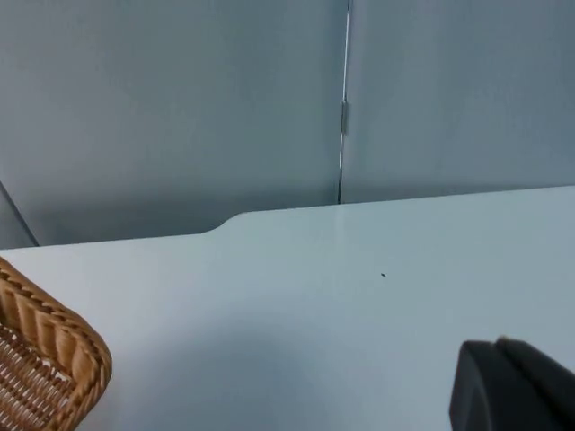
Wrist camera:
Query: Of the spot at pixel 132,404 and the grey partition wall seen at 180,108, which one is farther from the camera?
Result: The grey partition wall seen at 180,108
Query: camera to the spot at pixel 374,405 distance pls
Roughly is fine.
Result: About 20 inches
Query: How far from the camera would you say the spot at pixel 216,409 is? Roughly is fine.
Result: About 21 inches
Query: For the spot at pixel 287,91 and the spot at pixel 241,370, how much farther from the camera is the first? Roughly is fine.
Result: About 4 inches
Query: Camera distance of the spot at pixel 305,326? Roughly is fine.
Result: About 23 inches
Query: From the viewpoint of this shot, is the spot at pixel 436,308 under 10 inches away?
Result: Nope
